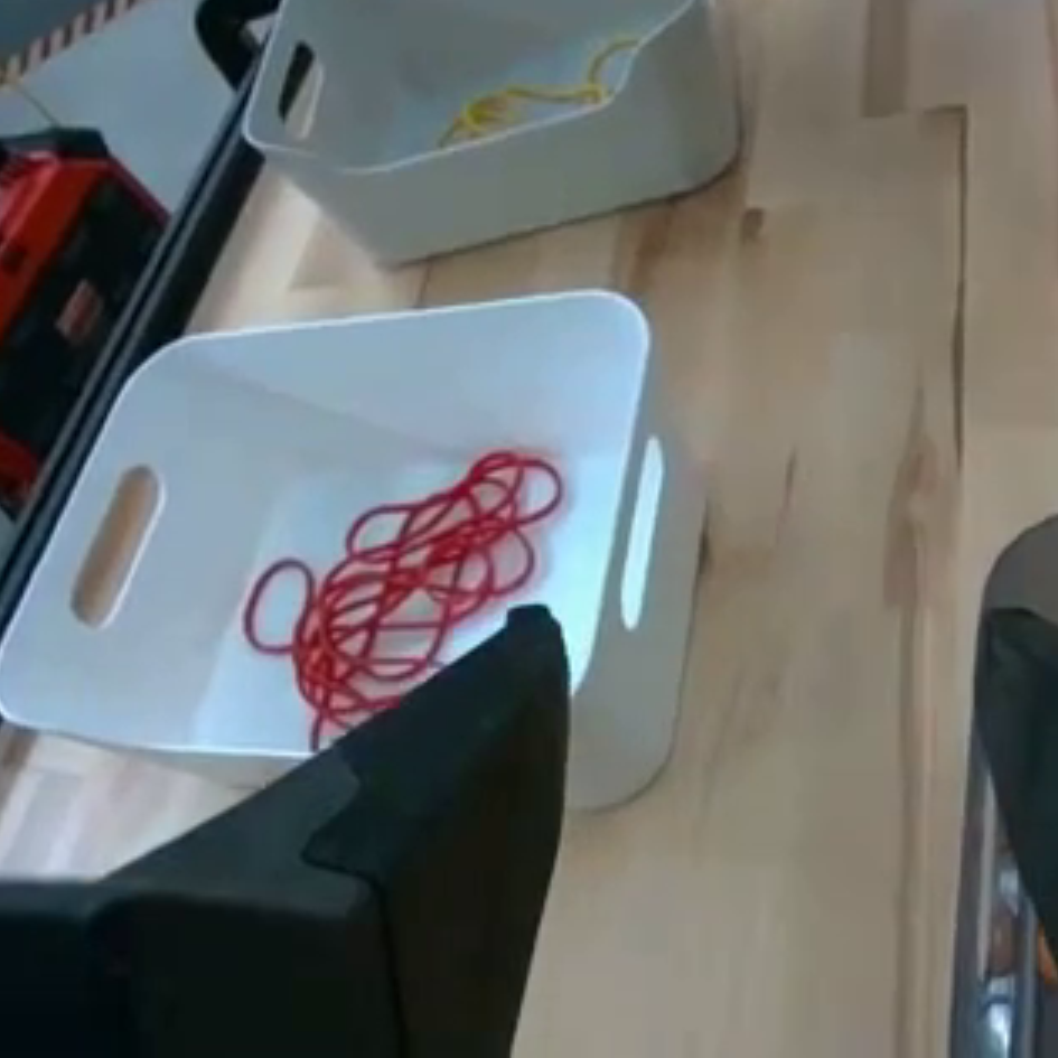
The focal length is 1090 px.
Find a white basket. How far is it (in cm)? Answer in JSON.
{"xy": [471, 1], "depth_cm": 51.7}
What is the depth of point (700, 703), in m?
0.332
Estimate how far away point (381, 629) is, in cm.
37.3
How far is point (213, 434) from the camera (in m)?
0.393
